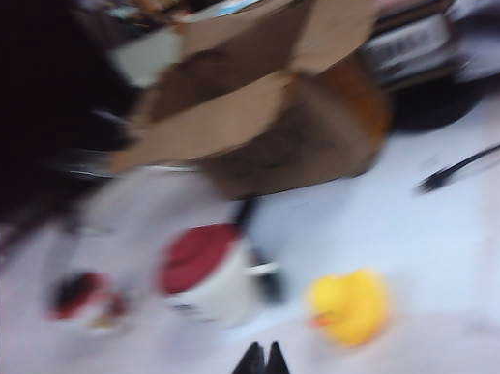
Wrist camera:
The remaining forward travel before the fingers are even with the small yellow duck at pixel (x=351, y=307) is 122 mm.
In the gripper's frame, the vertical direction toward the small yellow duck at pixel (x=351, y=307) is down.
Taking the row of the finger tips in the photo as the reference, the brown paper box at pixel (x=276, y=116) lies above it.
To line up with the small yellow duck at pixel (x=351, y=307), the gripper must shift right.
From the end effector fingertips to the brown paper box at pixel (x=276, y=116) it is 242 mm.
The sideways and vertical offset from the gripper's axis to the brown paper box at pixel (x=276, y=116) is 20 mm left and 49 mm down.
